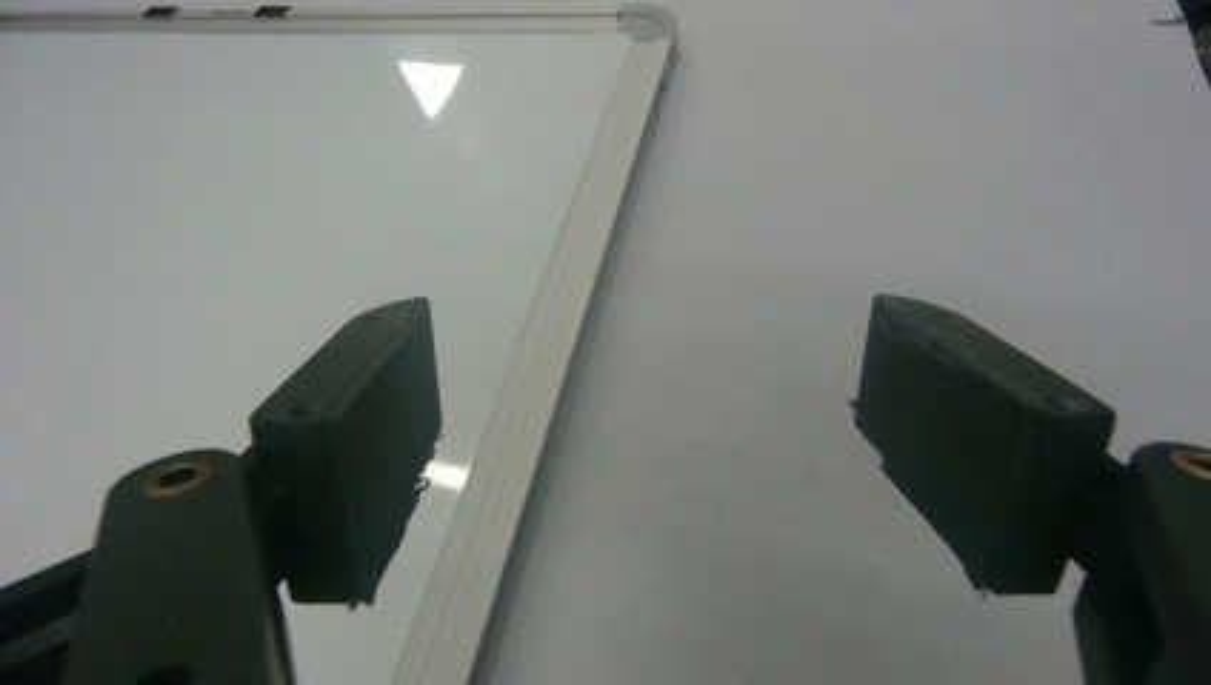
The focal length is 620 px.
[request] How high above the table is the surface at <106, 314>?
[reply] 0.0 cm
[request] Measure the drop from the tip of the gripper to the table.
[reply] 5.7 cm
